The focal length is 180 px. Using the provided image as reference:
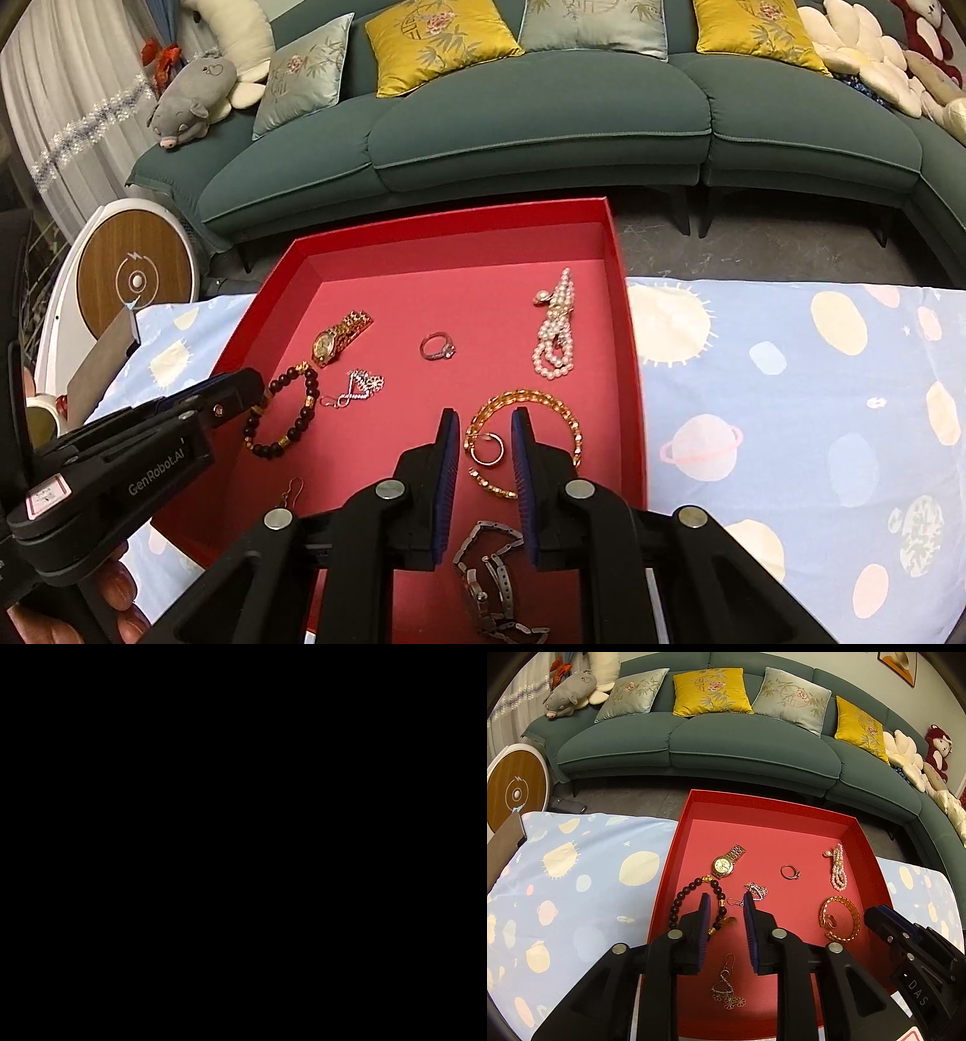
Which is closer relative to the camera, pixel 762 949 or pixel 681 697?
pixel 762 949

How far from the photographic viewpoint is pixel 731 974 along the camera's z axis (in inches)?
5.46

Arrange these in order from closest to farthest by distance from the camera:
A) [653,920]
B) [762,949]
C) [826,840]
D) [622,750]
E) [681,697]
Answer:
[762,949] → [653,920] → [826,840] → [622,750] → [681,697]

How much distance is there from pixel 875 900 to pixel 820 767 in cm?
62.1

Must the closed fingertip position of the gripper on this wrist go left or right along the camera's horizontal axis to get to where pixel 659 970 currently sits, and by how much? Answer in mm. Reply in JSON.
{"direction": "left", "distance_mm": 23}

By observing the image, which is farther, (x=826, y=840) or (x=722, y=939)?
(x=826, y=840)

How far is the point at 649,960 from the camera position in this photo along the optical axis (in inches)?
2.20

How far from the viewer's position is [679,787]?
95.0cm

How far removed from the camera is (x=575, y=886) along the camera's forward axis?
167mm

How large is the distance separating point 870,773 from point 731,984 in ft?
3.055

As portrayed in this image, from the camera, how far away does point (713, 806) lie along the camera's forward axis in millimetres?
231

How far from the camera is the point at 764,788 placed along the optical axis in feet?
3.313

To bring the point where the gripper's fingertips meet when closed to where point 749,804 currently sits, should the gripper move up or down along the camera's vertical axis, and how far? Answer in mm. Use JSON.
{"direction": "up", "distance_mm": 96}

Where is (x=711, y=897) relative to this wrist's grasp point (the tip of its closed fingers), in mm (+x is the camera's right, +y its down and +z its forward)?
(-16, 10, 53)

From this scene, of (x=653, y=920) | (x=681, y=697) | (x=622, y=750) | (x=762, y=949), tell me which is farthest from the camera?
(x=681, y=697)

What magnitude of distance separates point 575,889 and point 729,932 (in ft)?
0.615

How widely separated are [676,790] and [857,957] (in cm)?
100.1

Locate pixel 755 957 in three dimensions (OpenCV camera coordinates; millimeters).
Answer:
(12, 44, 69)

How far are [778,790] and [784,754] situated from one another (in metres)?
0.422

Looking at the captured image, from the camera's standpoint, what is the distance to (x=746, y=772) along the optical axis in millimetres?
661

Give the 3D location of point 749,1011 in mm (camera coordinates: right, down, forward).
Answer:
(19, 137, 117)

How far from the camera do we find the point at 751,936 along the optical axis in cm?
8.1

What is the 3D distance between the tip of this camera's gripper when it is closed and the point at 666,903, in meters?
0.057

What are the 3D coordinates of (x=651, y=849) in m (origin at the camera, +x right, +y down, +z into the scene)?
(-0.092, -0.005, 0.214)

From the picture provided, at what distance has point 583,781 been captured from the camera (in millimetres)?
923

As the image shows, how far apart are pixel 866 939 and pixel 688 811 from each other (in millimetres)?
269

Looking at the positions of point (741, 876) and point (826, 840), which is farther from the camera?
point (826, 840)
